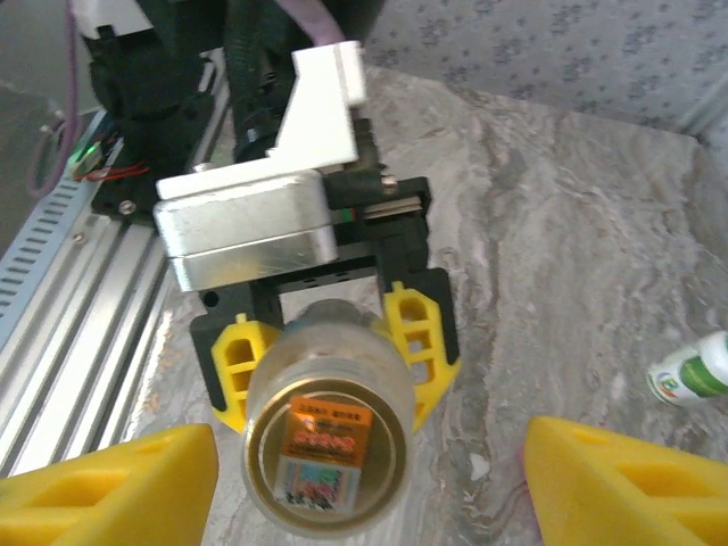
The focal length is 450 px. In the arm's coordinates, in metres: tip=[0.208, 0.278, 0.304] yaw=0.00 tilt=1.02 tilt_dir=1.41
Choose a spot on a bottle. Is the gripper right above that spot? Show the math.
Bottle: at (691, 375)
Going straight down, the gripper lands at: (363, 447)
Gap right in the picture ≈ 0.361 m
Gap up in the picture ≈ 0.110 m
Picture right, in the arm's axes = (cos(yaw), sin(yaw)) = (cos(0.00), sin(0.00)) = (1.000, 0.000)
Picture up, in the arm's axes = (-sin(yaw), cos(yaw)) = (0.000, 1.000)
Move = gap right × picture right + gap up × picture up = 0.361 × (1.000, 0.000) + 0.110 × (0.000, 1.000) = (0.361, 0.110) m
Goal = tip + move = (0.208, 0.278) + (0.361, 0.110) = (0.569, 0.388) m
Distance to move = √(0.361² + 0.110²) = 0.377 m
Lined up (within 0.02 m)? 0.377 ≥ 0.02, so no
